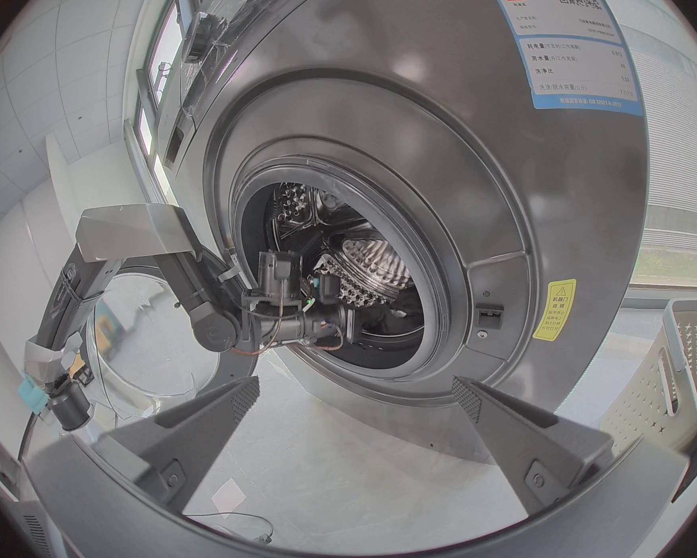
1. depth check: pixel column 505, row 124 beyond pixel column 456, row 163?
No.
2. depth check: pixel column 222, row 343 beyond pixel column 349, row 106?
Yes.
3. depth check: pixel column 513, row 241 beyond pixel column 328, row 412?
No.
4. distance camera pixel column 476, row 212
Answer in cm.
That's 10.8cm.
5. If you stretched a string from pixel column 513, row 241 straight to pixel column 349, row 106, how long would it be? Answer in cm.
Roughly 13.2cm in a straight line.
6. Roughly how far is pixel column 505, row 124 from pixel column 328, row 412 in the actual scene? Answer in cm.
Around 72.1cm, point to point.
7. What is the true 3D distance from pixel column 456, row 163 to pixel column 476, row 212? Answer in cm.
That's roughly 3.1cm.
